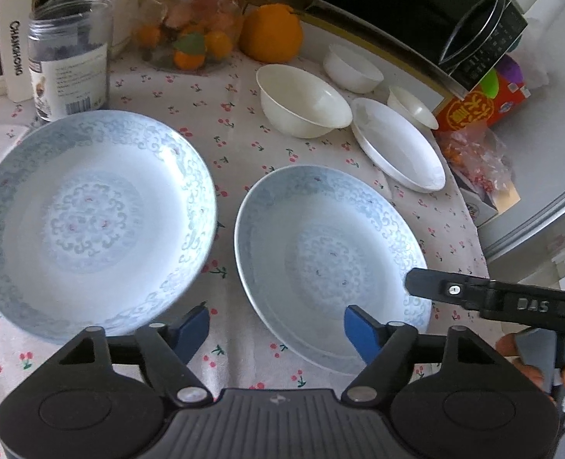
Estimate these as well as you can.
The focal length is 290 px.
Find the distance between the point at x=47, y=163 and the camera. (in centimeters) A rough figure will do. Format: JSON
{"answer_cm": 17}
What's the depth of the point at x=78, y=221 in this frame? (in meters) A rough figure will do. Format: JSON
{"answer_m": 0.17}
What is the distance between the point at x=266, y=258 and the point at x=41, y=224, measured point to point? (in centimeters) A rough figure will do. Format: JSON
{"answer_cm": 17}
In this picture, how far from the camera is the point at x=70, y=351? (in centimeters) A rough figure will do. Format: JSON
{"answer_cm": 7}
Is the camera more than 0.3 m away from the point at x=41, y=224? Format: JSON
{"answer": false}
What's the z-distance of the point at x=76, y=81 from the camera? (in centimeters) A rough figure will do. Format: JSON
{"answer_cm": 16}
